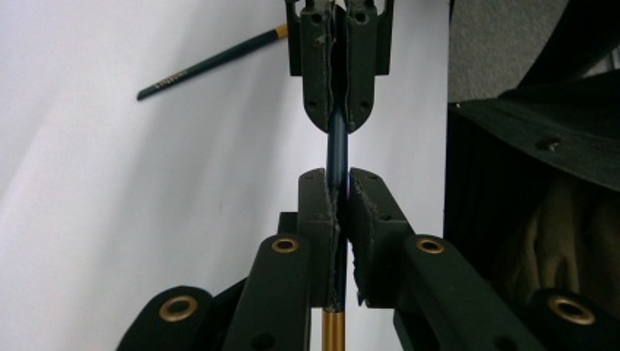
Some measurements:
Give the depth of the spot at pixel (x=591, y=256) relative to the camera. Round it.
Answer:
25 centimetres
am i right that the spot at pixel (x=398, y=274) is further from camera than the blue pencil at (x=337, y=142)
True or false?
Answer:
false
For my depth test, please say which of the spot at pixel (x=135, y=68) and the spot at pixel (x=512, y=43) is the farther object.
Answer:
the spot at pixel (x=512, y=43)
